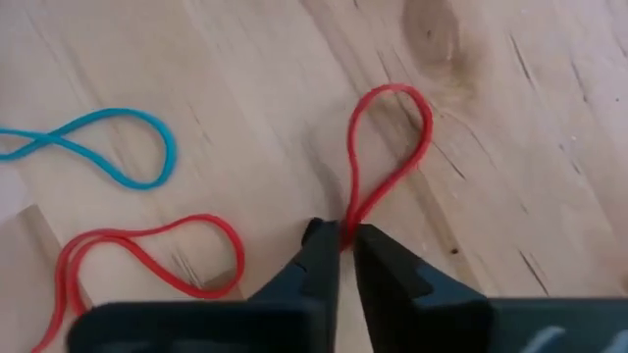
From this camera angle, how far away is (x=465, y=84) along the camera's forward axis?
7.7cm

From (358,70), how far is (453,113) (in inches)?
1.02

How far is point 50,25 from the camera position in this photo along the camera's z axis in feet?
0.273

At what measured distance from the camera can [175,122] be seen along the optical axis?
0.085 m

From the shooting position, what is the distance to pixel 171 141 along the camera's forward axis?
8.5 cm

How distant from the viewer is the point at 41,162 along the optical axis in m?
0.090

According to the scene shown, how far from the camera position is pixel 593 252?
8.1 cm

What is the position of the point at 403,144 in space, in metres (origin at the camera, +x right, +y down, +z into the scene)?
(0.021, -0.008, 0.081)

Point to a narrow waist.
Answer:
(345, 225)

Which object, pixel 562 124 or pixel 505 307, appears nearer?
pixel 505 307

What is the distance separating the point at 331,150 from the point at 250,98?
0.081ft

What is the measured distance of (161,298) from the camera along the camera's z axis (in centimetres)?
9.4

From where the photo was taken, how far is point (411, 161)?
8.1 cm

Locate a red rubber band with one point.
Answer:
(393, 137)

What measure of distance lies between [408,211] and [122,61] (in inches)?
3.36

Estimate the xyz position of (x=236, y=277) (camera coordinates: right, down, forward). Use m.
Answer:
(-0.024, 0.028, 0.090)

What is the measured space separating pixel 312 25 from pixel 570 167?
0.239 ft

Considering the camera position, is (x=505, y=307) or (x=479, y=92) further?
(x=479, y=92)
